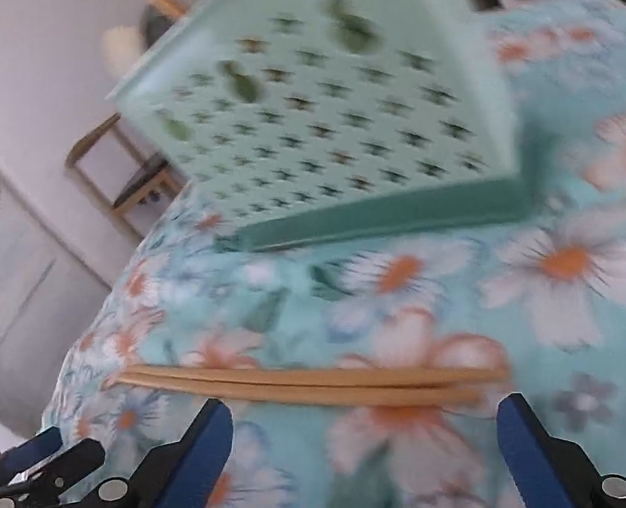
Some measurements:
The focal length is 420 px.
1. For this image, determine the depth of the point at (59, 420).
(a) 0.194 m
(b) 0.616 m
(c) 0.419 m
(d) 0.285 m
(d) 0.285 m
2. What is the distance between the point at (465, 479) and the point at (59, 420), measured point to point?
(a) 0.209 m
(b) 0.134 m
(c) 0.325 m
(c) 0.325 m
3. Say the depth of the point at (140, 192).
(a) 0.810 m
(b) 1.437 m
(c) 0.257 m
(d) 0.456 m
(b) 1.437 m
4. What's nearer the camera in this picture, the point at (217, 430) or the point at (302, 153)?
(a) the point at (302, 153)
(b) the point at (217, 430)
(b) the point at (217, 430)
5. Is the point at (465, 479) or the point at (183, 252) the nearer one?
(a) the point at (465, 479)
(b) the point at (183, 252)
(a) the point at (465, 479)
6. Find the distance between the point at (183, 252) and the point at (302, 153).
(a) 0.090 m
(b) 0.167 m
(b) 0.167 m
